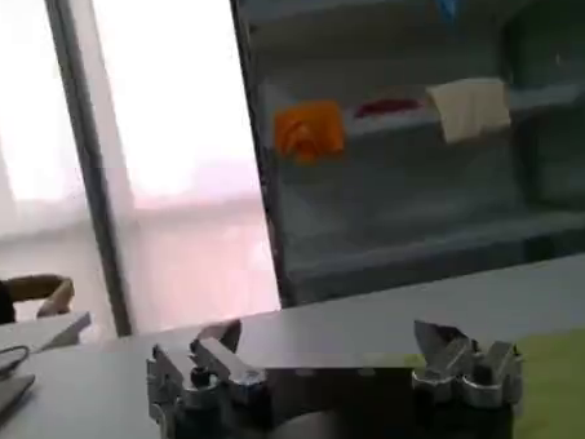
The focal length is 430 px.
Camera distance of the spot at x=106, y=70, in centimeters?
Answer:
166.9
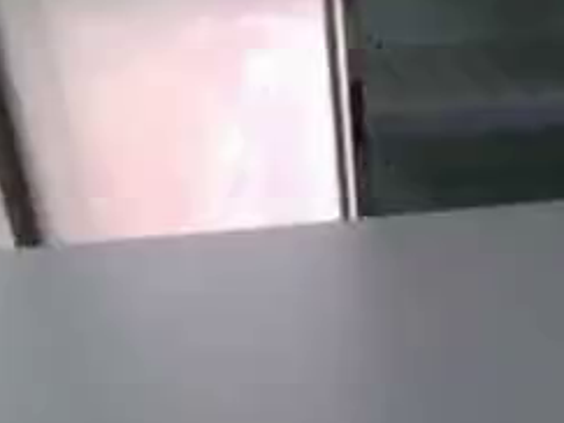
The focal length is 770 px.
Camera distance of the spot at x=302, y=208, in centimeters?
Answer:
164.3
